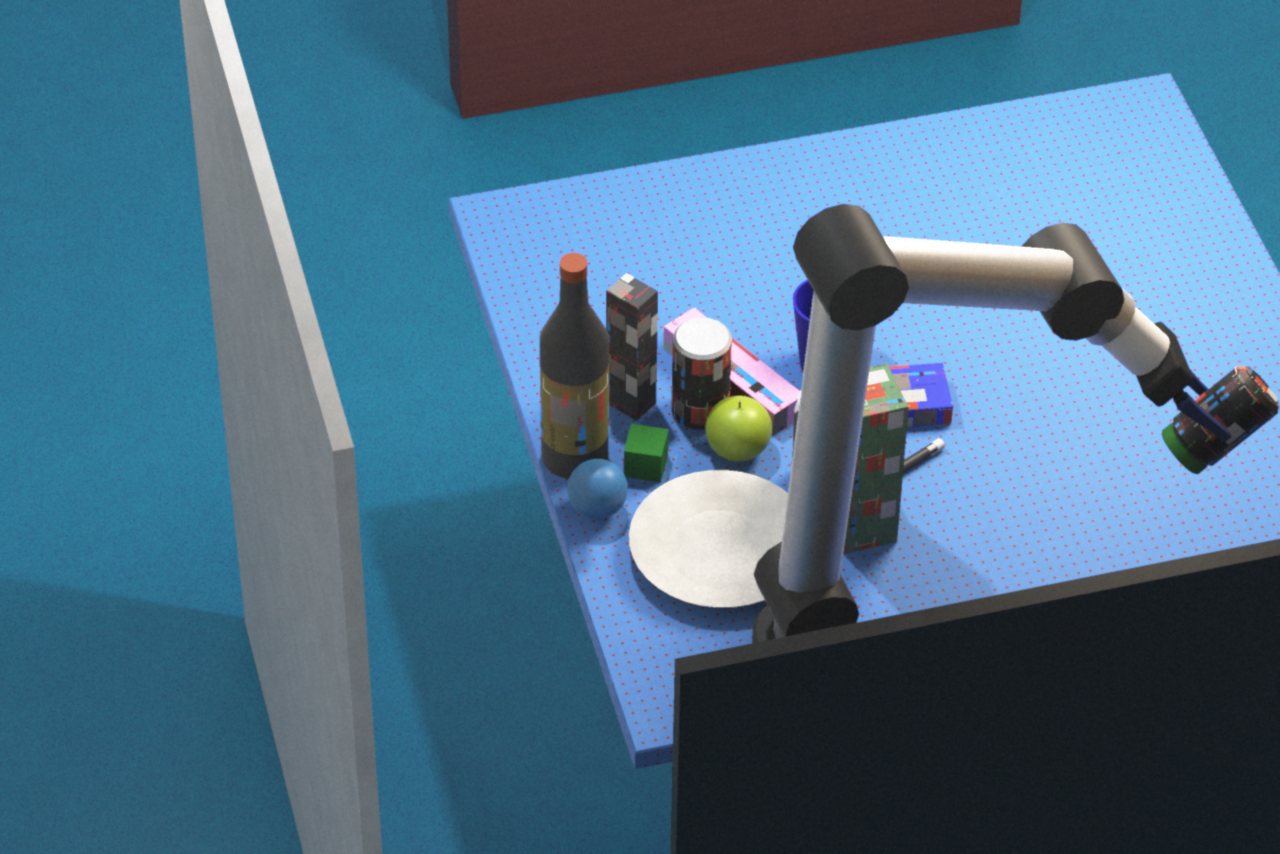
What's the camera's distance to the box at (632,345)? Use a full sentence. The z-distance from the camera to the box at (632,345) is 4.20m.
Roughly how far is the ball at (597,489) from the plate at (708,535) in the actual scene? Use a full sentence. Going straight from the ball at (597,489) to the plate at (708,535) covers 0.14m.
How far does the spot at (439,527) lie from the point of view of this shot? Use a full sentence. In this image, the depth of the spot at (439,527) is roughly 5.12m.
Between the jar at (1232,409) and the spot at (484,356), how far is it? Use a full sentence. The Euclidean distance from the spot at (484,356) to the jar at (1232,409) measures 1.61m.
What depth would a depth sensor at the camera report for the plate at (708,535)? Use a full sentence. The camera depth at the plate at (708,535) is 4.15m.
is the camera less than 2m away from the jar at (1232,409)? No.
